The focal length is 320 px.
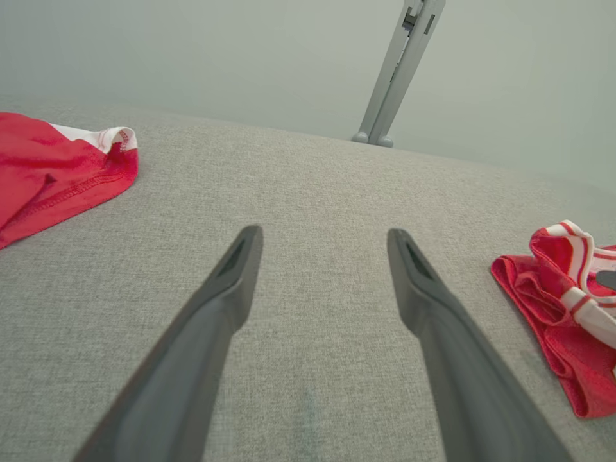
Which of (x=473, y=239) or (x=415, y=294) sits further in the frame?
(x=473, y=239)

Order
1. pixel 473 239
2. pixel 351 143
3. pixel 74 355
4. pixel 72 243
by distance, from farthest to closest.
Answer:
pixel 351 143 → pixel 473 239 → pixel 72 243 → pixel 74 355

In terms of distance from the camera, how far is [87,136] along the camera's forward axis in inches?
9.29

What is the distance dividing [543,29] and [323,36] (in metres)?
0.45

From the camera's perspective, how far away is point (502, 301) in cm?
23.8

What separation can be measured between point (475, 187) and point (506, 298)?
0.579 feet

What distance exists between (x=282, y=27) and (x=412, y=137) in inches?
15.18

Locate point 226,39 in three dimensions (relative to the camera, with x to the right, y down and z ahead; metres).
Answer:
(-0.147, -0.343, 0.542)

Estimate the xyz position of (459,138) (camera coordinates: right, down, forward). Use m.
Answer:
(0.371, -0.229, 0.750)

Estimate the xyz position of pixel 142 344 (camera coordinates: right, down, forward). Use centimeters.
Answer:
(-8.6, 5.9, 16.3)

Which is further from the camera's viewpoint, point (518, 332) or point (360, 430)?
point (518, 332)

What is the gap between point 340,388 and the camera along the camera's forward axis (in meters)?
0.17

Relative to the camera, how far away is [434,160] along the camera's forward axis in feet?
1.39

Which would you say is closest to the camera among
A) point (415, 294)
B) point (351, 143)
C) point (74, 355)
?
point (415, 294)

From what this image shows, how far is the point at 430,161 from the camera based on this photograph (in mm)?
421

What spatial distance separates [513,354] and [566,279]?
64 millimetres

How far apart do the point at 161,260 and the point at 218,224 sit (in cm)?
4.7

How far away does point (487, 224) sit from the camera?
1.019ft

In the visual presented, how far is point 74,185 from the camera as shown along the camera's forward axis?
21.0 cm

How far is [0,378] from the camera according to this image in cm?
13.9

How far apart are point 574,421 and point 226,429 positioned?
0.21 metres

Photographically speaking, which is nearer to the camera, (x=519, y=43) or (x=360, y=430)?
(x=360, y=430)

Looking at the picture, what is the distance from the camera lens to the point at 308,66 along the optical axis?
0.59 metres
